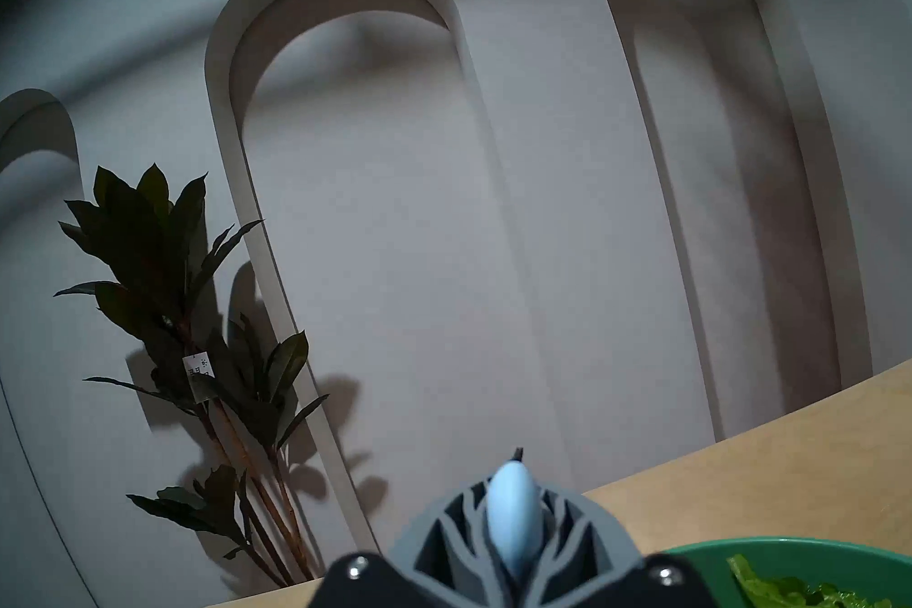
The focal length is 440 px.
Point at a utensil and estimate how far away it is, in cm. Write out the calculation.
Position in the image: (513, 521)
Opposite edges: (486, 520), (542, 515)
Apparent size = √((542 − 486)² + (520 − 515)²) = 56 px
Real size ≈ 1.3 cm
Depth = focal length × real size / apparent size = 440 × 1.3 / 56 = 10.2 cm
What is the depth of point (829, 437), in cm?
43.3
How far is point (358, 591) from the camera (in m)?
0.073
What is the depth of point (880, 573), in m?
0.180
